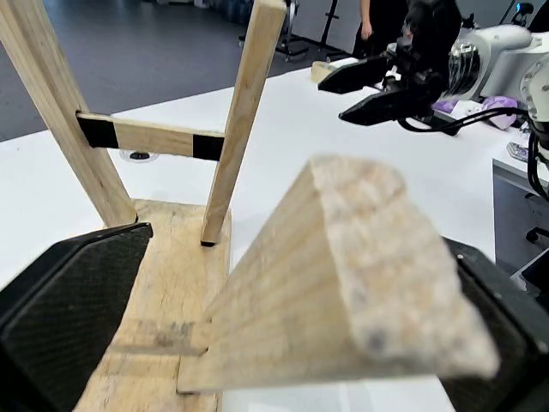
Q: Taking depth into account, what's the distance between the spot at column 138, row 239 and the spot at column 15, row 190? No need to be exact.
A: around 36cm
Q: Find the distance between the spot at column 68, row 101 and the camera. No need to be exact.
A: around 16cm
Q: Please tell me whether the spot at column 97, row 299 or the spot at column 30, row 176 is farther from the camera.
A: the spot at column 30, row 176
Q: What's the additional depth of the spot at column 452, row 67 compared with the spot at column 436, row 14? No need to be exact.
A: around 5cm
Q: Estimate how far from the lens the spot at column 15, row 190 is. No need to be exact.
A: around 32cm
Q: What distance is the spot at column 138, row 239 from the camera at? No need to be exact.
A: around 9cm
